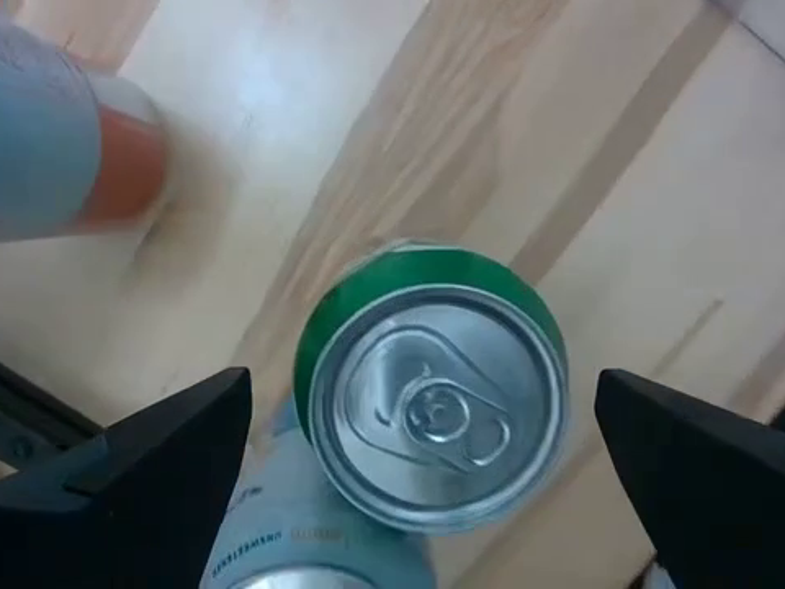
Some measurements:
Picture a shutter sliding down over the image from the top. Which gets covered first: the silver can at pixel (275, 548) or the upright green can at pixel (437, 401)?
The upright green can
From the camera's view, is it untrue that the silver can at pixel (275, 548) is not to the right of the upright green can at pixel (437, 401)?
No
Camera's view: is leftward or rightward the way to push the silver can at pixel (275, 548) so it ends up touching the upright green can at pixel (437, 401)?
Rightward
